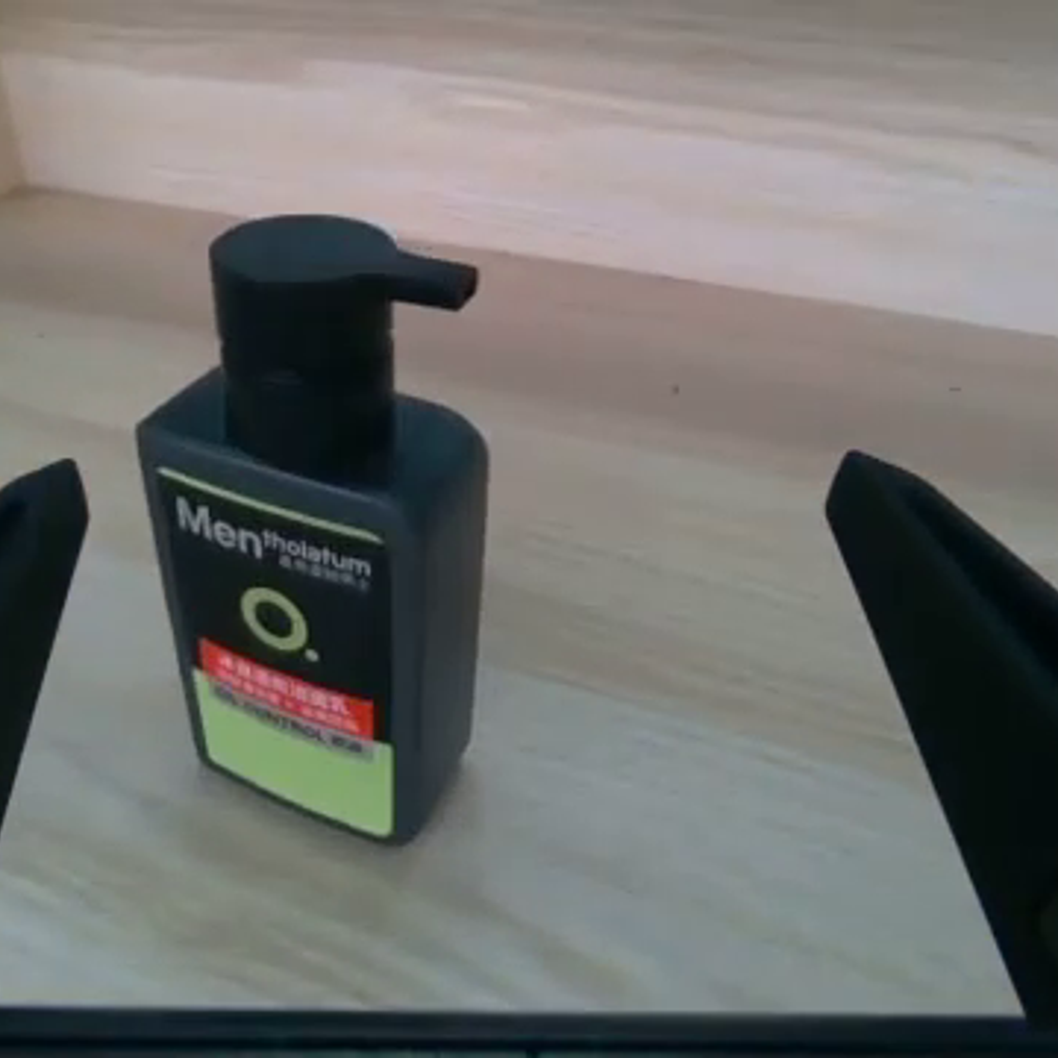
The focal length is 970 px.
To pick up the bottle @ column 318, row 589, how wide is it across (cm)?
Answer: 6.9 cm
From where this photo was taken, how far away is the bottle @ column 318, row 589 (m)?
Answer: 0.191 m
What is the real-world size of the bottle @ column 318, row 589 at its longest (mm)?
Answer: 129 mm
